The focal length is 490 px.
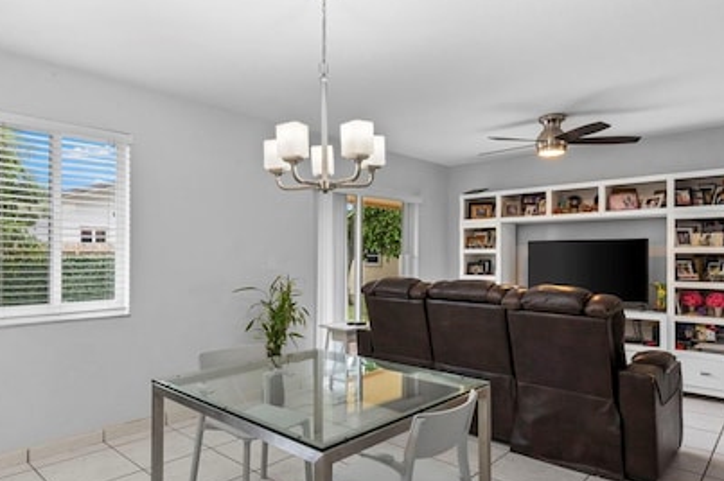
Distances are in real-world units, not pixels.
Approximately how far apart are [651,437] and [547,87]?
2.47 meters

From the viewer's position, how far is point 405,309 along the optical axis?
360 cm

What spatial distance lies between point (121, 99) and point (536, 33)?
275 cm

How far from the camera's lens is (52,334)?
2992 millimetres

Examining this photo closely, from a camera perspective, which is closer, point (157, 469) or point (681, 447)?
point (157, 469)

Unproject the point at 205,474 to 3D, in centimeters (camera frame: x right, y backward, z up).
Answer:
(-95, -284, -142)

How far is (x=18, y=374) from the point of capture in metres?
2.83

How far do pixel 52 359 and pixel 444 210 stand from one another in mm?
5257

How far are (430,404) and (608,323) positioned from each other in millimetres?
1427

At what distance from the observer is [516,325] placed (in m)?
3.15

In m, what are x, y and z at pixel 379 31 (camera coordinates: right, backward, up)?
(0.08, -2.86, 1.18)

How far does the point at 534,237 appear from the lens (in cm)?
642

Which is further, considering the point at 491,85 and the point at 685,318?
the point at 685,318

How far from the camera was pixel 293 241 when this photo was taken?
15.3 ft

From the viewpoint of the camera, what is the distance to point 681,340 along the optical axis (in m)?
5.16

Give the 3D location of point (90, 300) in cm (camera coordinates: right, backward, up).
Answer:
(-192, -327, -43)

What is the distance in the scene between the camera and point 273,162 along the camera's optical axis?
8.28 feet

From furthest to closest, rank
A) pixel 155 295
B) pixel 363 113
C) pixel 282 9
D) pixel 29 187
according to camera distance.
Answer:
pixel 363 113 → pixel 155 295 → pixel 29 187 → pixel 282 9

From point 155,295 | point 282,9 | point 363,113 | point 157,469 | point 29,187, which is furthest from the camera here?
point 363,113

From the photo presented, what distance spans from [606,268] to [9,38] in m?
5.68

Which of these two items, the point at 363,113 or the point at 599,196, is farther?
the point at 599,196

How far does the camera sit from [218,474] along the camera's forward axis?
9.34 ft

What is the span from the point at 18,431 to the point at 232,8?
2814 mm
